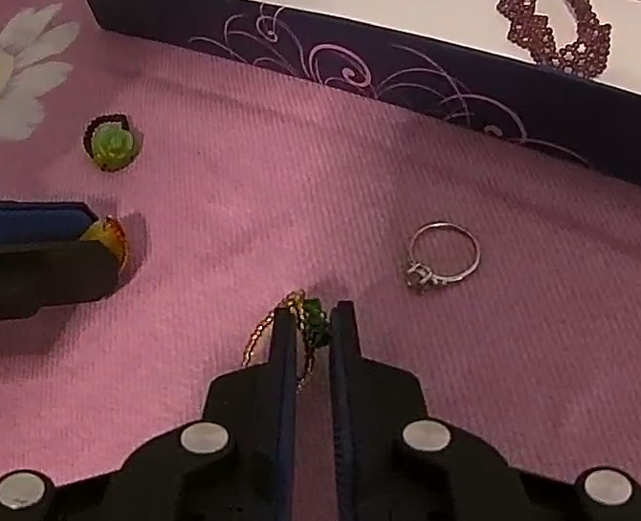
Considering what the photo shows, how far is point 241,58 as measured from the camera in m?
0.20

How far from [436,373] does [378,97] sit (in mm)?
91

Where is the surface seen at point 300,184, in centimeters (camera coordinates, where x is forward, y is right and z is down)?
(16.7, -0.6, -2.2)

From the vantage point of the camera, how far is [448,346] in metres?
0.13

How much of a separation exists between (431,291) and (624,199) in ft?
0.19

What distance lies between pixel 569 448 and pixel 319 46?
132 millimetres

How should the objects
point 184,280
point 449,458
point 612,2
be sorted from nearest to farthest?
1. point 449,458
2. point 184,280
3. point 612,2

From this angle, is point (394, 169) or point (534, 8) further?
point (534, 8)

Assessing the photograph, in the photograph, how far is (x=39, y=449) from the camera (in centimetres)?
13.6

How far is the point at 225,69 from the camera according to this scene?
0.669 ft

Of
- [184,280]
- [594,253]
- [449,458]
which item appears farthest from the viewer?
[184,280]

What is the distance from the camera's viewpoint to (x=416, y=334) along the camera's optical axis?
0.444 ft

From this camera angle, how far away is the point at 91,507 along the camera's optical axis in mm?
75

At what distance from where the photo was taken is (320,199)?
163 mm

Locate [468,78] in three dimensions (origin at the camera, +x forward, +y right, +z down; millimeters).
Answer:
(147, 40, -48)

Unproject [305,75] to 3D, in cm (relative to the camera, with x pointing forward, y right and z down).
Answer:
(18.9, -0.5, -6.1)

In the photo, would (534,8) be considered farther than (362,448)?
Yes

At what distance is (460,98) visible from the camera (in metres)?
0.15

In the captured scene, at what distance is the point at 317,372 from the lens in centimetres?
13.8

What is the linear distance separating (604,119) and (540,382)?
2.60 inches

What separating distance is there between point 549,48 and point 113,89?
0.16m

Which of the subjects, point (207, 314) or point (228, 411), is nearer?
point (228, 411)

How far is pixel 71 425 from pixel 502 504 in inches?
4.42
